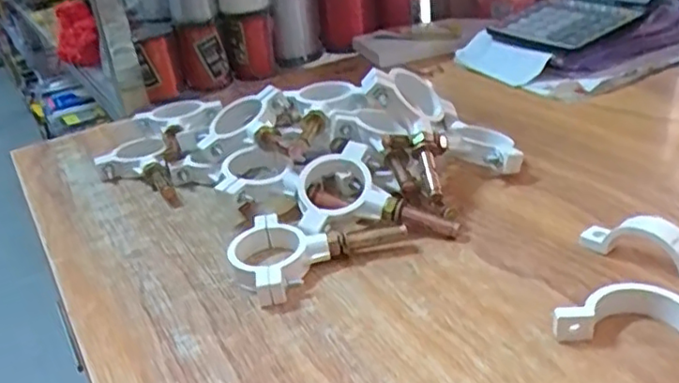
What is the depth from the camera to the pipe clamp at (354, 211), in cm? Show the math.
Edge pixels: (297, 195), (391, 195)
Real size across the view ≈ 7.2 cm
Size in the image = 391 - 297 = 94 px
Focal length ≈ 640 px
Depth = focal length × real size / size in the image = 640 × 7.2 / 94 = 49.0 cm
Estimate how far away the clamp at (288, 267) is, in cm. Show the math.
Edge pixels: (258, 301), (326, 235)
Real size across the view ≈ 6.6 cm
Size in the image = √((326 - 258)² + (301 - 235)²) = 95 px
Depth = focal length × real size / size in the image = 640 × 6.6 / 95 = 44.5 cm
